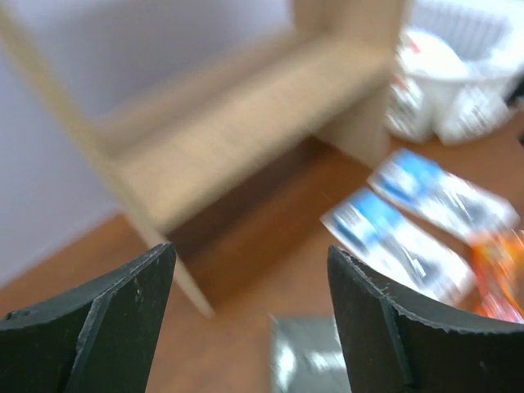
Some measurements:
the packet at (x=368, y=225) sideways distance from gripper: right by 164 millimetres
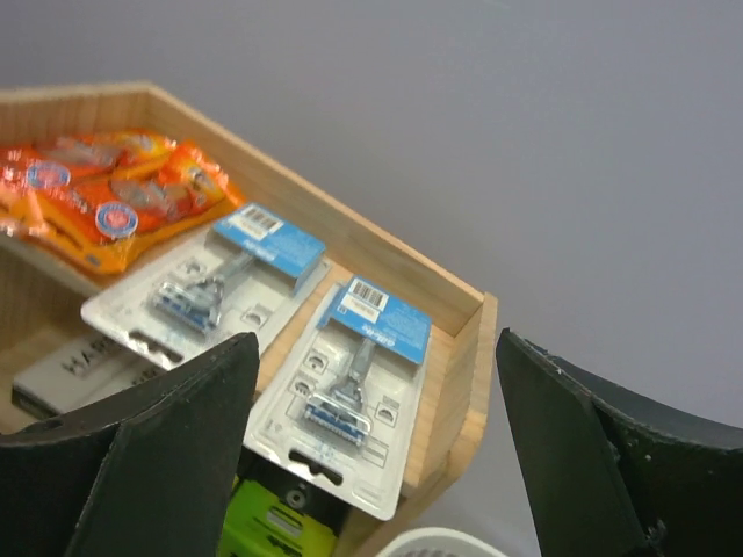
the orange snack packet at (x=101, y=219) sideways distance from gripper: left by 187 millimetres
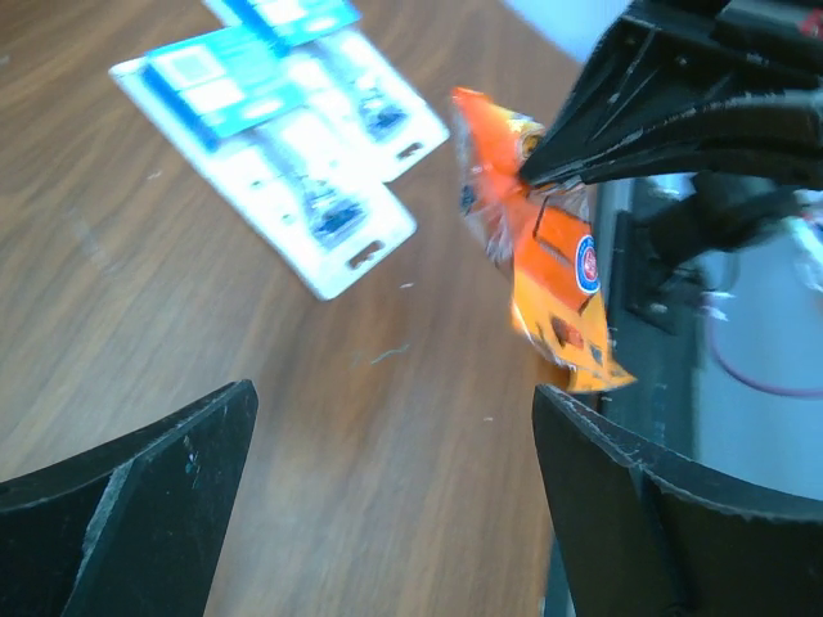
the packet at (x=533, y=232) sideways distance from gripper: right by 55 millimetres
